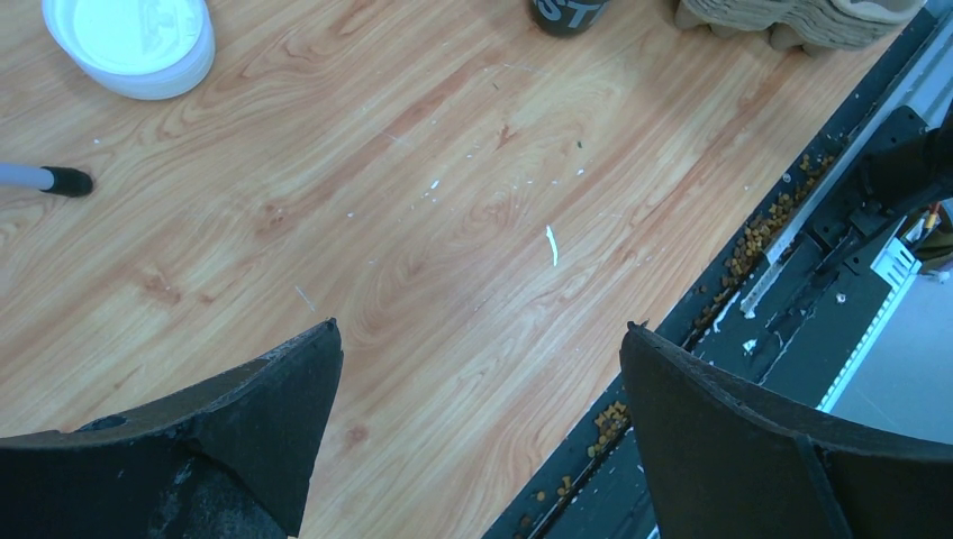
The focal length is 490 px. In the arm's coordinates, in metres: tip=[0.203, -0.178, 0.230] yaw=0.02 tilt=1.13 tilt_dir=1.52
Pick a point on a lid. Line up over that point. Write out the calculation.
Lid: at (137, 34)
Spot straight below the gripper: (430, 364)
Offset right in the picture ≈ -0.208 m
Offset up in the picture ≈ 0.209 m
Picture right, in the arm's axes = (cos(yaw), sin(yaw)) = (cos(0.02), sin(0.02)) = (1.000, 0.020)
Picture up, in the arm's axes = (-sin(yaw), cos(yaw)) = (-0.020, 1.000)
Move = offset right × picture right + offset up × picture up = -0.208 × (1.000, 0.020) + 0.209 × (-0.020, 1.000) = (-0.212, 0.205) m
Target = tip + move = (0.203, -0.178) + (-0.212, 0.205) = (-0.009, 0.027) m
Length of the move = √((-0.212)² + 0.205²) = 0.295 m
Lined up before the move (within 0.02 m)? 0.295 ≥ 0.02, so no
